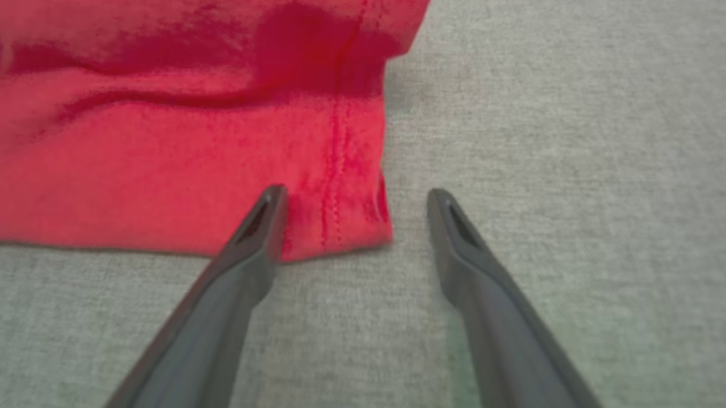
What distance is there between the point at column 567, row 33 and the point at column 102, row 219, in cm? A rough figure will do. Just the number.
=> 18
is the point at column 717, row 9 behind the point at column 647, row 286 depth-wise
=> yes
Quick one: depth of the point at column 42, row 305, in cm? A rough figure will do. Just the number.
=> 10
